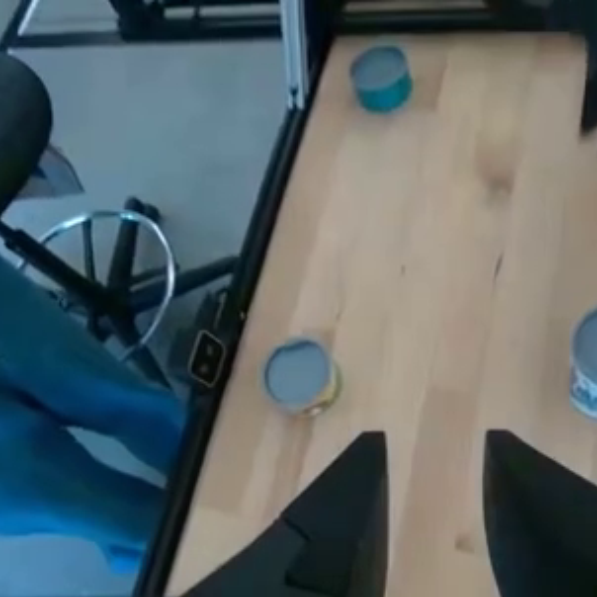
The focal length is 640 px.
camera range to the blue can located at 382,70	66.7 centimetres
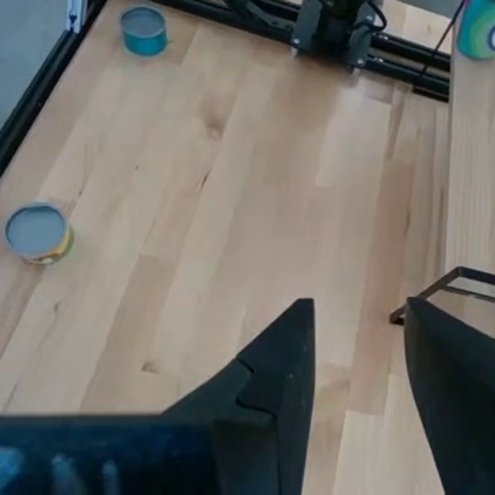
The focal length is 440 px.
camera range to the yellow can located at 37,231	49.4 centimetres
